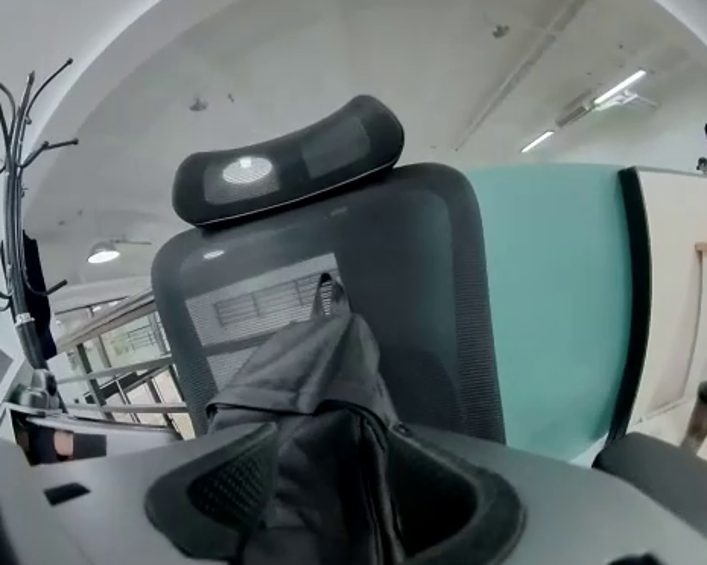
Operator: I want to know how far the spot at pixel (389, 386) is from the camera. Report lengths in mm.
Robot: Depth: 271 mm.
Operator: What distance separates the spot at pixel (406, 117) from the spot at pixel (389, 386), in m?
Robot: The distance is about 4.607 m.
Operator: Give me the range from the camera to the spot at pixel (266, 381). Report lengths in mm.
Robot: Approximately 186 mm.
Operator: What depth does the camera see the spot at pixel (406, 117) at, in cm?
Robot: The camera is 363.9 cm from the spot at pixel (406, 117).
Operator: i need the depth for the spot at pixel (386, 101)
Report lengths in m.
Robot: Estimated at 3.167 m.
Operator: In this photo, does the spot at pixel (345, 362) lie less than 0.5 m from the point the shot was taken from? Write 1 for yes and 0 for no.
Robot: 1
